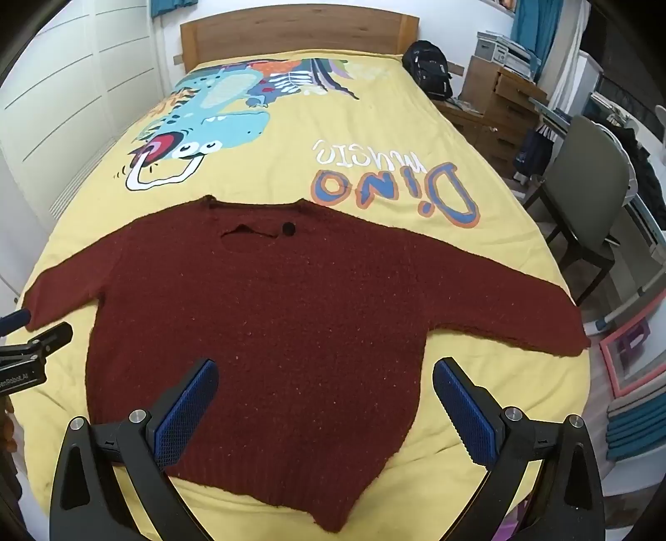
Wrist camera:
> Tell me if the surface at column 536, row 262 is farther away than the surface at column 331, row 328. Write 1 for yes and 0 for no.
1
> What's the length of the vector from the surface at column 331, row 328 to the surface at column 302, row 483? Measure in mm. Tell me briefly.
About 188 mm, straight-line.
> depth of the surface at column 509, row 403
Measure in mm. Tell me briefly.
I'd say 265 mm.
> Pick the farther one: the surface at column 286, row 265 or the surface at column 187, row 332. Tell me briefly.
The farther one is the surface at column 286, row 265.
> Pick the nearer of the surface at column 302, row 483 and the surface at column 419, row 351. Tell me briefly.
Pretty sure it's the surface at column 302, row 483.
